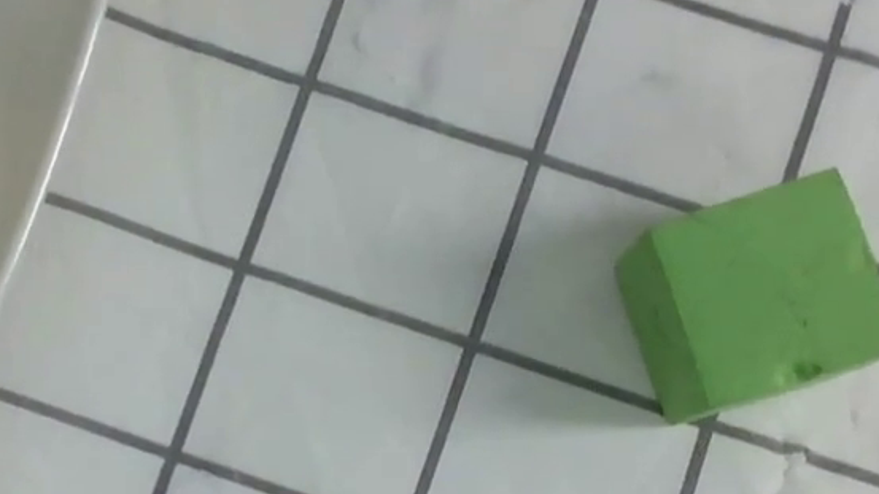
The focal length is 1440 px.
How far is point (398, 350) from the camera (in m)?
0.29
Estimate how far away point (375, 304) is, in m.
0.29
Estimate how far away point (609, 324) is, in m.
0.29
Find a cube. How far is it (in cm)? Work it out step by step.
Location: (755, 293)
Opposite edges: (635, 337), (874, 257)
Span in pixels = sqrt((874 - 635)^2 + (337 - 257)^2) = 252 px
Actual span: about 4.6 cm
Distance = focal length * actual span / span in pixels = 1440 * 4.6 / 252 = 26.3 cm
